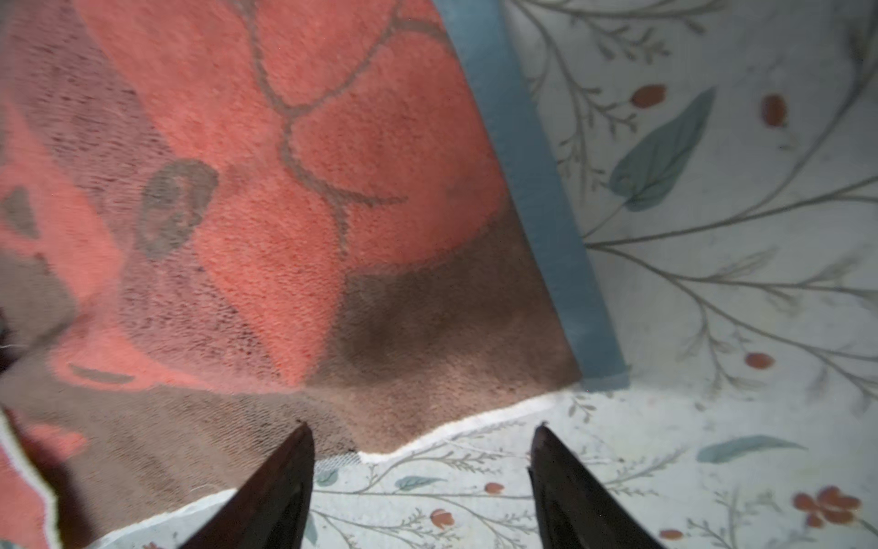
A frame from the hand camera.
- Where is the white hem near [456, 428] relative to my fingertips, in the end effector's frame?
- right: 0.015 m, down: 0.027 m, forward: 0.025 m
